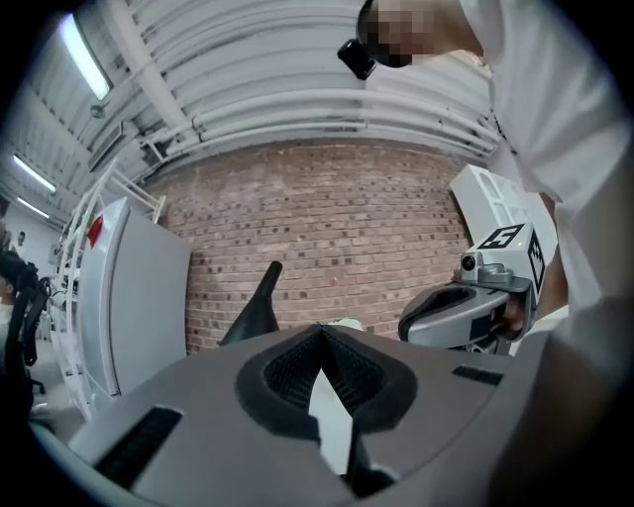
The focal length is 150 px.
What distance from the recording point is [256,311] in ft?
1.095

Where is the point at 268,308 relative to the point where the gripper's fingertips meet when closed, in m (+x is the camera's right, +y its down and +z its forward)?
(-0.135, 0.094, 0.252)

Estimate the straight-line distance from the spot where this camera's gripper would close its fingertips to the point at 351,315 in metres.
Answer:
0.768

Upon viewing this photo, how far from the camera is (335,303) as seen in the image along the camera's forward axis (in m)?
0.813

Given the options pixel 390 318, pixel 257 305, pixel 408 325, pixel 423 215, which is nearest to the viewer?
pixel 408 325

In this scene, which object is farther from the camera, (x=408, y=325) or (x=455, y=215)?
(x=455, y=215)

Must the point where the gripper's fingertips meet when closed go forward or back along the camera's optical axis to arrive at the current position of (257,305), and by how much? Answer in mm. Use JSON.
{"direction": "forward", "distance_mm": 239}

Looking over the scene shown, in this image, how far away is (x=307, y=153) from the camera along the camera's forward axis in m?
1.177

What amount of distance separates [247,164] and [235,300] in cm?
114.4

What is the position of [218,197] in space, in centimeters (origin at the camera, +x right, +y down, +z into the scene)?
(-81.9, -44.6, 105.3)

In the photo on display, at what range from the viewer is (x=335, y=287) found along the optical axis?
0.839 meters

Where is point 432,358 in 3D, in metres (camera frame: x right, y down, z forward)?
(0.048, 0.045, 0.045)

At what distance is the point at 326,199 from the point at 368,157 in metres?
0.617

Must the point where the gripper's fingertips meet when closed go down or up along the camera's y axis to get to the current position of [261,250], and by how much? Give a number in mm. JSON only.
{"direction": "up", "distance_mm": 64}

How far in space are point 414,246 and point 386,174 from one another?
637mm

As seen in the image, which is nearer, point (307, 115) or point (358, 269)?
point (358, 269)

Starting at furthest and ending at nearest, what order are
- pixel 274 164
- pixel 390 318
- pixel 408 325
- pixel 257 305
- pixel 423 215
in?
pixel 274 164
pixel 423 215
pixel 390 318
pixel 257 305
pixel 408 325

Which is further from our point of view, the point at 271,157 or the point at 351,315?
the point at 271,157

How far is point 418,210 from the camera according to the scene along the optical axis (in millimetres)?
989

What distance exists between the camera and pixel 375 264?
87.4 centimetres

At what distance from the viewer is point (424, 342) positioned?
0.088 m

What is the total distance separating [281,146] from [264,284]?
4.554 ft

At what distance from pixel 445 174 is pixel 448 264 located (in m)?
0.973

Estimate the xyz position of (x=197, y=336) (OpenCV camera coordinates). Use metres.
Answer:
(-0.788, 0.554, 0.740)

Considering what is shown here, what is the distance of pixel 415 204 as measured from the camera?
1.005m

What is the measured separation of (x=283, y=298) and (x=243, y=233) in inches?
20.47

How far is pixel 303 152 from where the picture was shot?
118.9cm
